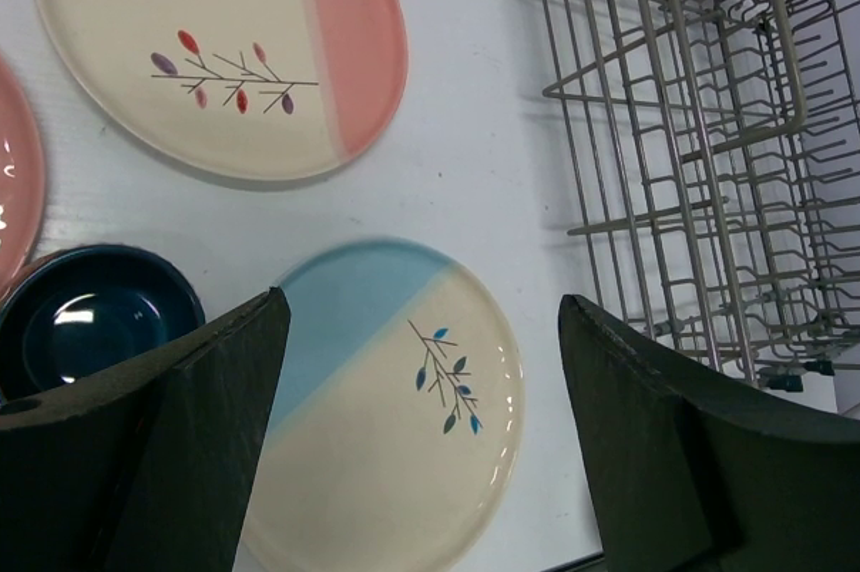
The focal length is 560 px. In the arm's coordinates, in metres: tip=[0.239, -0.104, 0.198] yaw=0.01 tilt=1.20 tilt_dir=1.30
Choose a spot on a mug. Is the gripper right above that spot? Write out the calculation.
Mug: at (90, 308)
Going straight down, the gripper lands at: (234, 332)
Offset right in the image ≈ -0.067 m
Offset up in the image ≈ 0.008 m
Image right, in the arm's axes = (cos(yaw), sin(yaw)) = (cos(0.01), sin(0.01)) = (1.000, 0.010)
Image up, in the arm's axes = (-sin(yaw), cos(yaw)) = (-0.010, 1.000)
Move = offset right × image right + offset up × image up = -0.067 × (1.000, 0.010) + 0.008 × (-0.010, 1.000) = (-0.067, 0.007) m
New position = tip + move = (0.239, -0.104) + (-0.067, 0.007) = (0.172, -0.097) m
Length of the move = √((-0.067)² + 0.007²) = 0.067 m
Lined up (within 0.02 m)? 0.067 ≥ 0.02, so no
